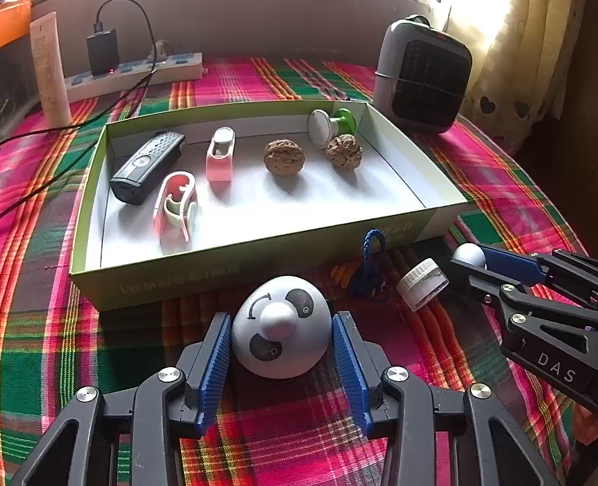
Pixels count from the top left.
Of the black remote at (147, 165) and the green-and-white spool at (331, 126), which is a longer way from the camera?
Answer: green-and-white spool
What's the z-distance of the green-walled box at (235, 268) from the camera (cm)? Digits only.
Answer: 13.3
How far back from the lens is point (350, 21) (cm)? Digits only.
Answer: 47.1
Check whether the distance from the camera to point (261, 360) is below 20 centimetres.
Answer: Yes
